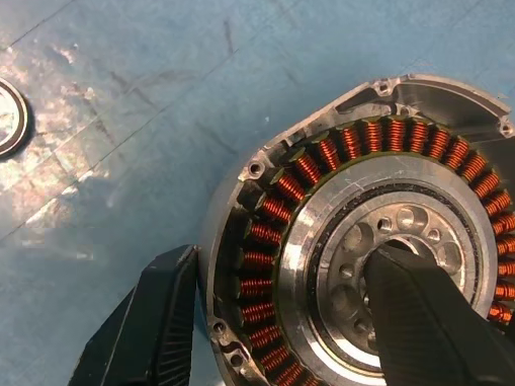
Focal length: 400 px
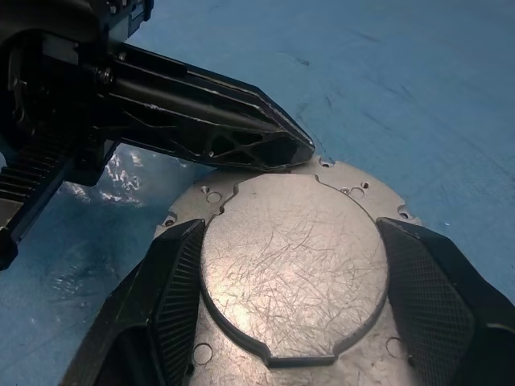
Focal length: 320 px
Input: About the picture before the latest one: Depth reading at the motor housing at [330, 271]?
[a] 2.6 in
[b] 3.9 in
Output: b
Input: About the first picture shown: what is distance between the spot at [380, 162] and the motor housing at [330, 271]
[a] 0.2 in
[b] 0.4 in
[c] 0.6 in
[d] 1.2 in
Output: d
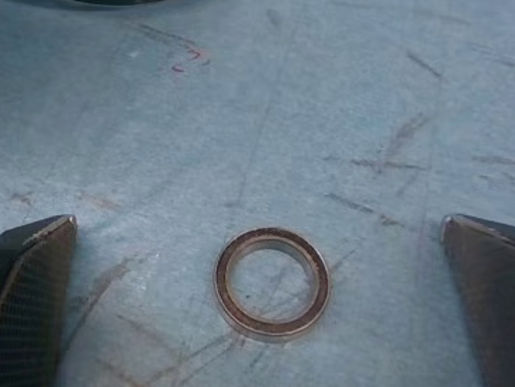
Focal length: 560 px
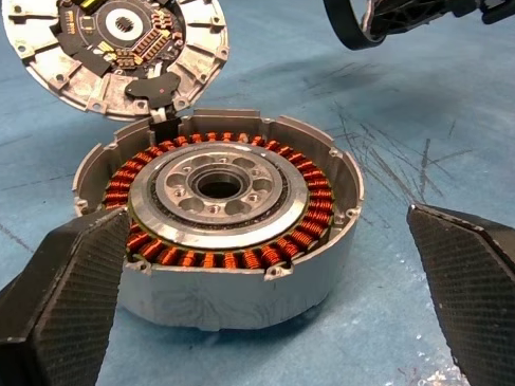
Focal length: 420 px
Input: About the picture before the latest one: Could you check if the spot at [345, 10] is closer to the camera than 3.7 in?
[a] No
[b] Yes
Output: a
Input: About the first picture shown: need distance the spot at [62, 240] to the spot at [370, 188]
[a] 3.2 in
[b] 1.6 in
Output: a
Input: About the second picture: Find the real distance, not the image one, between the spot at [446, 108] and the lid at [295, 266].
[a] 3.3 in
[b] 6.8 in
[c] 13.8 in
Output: b
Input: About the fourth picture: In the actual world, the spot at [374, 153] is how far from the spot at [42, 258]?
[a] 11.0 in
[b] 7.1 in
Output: b
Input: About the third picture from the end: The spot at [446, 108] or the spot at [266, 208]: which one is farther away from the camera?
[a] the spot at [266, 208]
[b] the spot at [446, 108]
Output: b
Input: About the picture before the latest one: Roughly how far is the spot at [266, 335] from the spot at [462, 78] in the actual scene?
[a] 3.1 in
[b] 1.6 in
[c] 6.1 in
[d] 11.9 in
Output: a
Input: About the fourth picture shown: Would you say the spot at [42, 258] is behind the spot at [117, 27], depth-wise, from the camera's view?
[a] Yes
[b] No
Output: b
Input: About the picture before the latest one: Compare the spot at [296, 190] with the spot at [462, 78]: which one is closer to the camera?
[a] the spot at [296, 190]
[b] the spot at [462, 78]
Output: a
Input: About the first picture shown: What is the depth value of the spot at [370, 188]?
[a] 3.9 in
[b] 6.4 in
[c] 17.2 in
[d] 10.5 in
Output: a
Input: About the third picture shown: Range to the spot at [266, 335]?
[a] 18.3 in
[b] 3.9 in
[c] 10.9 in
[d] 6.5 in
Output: b
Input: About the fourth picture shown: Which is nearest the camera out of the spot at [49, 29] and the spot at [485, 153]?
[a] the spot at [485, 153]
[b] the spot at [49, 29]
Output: b
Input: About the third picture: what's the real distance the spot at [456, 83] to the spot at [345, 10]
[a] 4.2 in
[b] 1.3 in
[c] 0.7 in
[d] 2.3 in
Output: b
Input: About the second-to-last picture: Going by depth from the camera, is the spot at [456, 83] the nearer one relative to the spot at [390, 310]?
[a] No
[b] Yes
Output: a
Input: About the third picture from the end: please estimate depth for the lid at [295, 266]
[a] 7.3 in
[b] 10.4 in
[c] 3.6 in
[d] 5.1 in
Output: c
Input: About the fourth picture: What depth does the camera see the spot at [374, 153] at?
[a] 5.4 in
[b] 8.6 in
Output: b
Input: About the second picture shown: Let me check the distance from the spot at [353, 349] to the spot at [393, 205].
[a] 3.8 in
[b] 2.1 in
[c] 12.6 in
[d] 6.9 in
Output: b
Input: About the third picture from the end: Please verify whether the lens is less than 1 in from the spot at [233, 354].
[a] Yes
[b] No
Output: b
